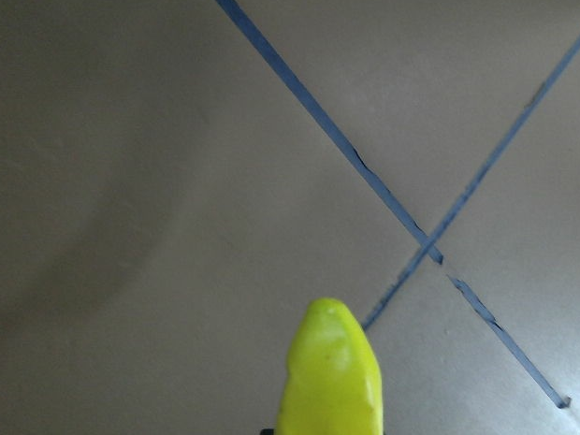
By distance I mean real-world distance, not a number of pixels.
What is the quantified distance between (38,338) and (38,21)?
0.188 meters

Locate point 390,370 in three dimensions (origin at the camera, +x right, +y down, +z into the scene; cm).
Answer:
(9.1, 13.8, 39.1)

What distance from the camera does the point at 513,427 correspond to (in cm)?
47.6

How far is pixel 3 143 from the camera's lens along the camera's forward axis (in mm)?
247

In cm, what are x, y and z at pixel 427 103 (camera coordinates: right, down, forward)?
(11.4, -9.4, 36.0)

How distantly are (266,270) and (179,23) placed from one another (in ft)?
0.580

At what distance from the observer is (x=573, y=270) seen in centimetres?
47.6

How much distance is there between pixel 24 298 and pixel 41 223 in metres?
0.048

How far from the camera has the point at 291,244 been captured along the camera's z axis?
330mm

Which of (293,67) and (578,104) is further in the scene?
(578,104)

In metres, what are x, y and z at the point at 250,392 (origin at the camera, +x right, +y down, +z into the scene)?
(-0.031, 0.136, 0.336)

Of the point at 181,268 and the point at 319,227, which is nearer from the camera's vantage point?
the point at 181,268

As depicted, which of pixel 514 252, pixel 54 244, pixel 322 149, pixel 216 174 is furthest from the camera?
pixel 514 252

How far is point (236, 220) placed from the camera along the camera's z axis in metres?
0.309

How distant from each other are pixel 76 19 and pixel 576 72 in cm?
44.3

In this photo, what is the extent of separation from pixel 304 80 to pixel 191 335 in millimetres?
199

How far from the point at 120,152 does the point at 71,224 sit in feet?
0.175

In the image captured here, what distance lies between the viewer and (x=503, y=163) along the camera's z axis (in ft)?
1.333

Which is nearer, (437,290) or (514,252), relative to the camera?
(437,290)

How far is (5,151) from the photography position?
24.8cm

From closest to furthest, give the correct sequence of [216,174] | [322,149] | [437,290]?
[216,174] < [322,149] < [437,290]

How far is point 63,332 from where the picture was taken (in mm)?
275

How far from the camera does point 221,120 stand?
29.4 centimetres
